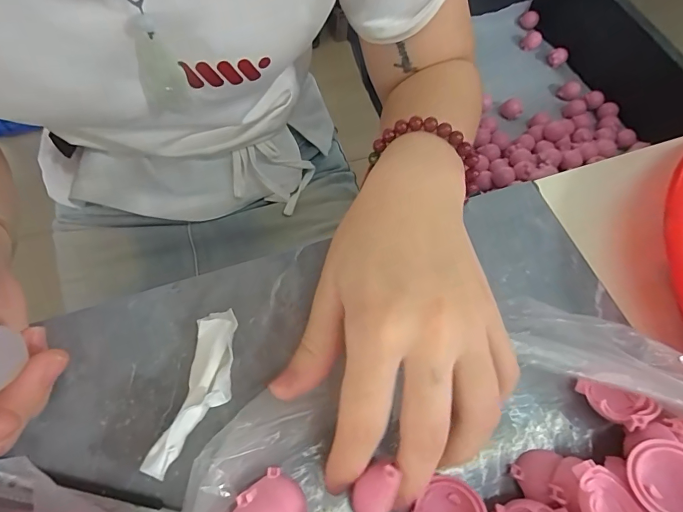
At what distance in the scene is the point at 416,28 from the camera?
27.5 cm

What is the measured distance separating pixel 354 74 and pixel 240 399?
802 millimetres

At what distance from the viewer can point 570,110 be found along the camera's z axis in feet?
2.232

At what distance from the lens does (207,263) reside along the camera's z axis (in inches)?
15.36

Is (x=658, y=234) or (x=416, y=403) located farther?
(x=658, y=234)

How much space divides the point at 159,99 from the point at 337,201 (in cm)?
22.4

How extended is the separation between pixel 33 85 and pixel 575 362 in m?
0.319

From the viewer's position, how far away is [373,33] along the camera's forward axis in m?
0.285

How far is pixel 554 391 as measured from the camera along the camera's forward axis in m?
0.212

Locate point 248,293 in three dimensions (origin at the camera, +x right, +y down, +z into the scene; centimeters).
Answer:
(-5.2, 2.1, 22.1)

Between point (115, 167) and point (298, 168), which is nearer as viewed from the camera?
point (115, 167)

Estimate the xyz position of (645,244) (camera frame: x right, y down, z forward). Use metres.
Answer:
(0.173, -0.006, 0.242)

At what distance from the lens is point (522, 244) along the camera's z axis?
0.820 ft

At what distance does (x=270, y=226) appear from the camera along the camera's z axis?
0.411 meters

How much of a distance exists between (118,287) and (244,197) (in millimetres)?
144

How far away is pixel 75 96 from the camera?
234 millimetres

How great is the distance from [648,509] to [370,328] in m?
0.129

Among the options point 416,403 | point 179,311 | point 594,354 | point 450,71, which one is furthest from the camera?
point 450,71

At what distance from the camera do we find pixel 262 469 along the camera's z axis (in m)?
0.179

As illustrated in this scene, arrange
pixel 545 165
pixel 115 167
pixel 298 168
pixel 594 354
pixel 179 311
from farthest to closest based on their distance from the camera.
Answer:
pixel 545 165
pixel 298 168
pixel 115 167
pixel 179 311
pixel 594 354

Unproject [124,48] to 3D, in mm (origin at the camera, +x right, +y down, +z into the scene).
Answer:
(-123, -117, 221)

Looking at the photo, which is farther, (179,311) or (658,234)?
(658,234)

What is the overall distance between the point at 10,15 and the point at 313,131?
0.281 meters
